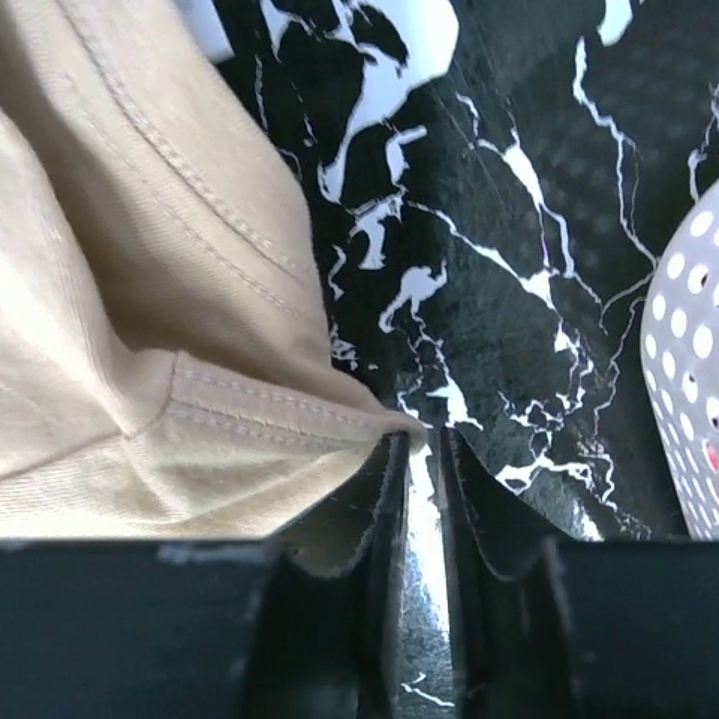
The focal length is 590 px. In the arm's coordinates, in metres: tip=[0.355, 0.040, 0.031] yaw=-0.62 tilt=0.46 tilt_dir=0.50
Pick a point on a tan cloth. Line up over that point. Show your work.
Tan cloth: at (143, 382)
Going straight down, the gripper lands at: (406, 397)
Gap right in the picture ≈ -0.062 m
Gap up in the picture ≈ 0.025 m
Picture right, in the arm's axes = (cos(yaw), sin(yaw)) = (cos(-0.62), sin(-0.62)) = (0.814, -0.581)
Picture up, in the arm's axes = (-sin(yaw), cos(yaw)) = (0.581, 0.814)
Move = gap right * picture right + gap up * picture up = -0.062 * (0.814, -0.581) + 0.025 * (0.581, 0.814) = (-0.036, 0.056) m
Target = tip + move = (0.355, 0.040) + (-0.036, 0.056) = (0.319, 0.096) m
Distance to move = sqrt((-0.036)^2 + 0.056^2) = 0.067 m
Lined up before moving (within 0.02 m)? 0.067 >= 0.02, so no
